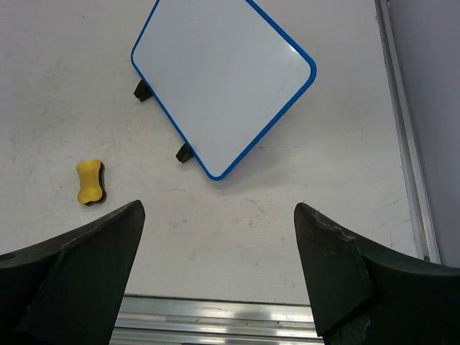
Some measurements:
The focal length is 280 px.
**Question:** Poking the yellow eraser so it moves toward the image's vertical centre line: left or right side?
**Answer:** left

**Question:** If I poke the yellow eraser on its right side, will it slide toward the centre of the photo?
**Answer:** no

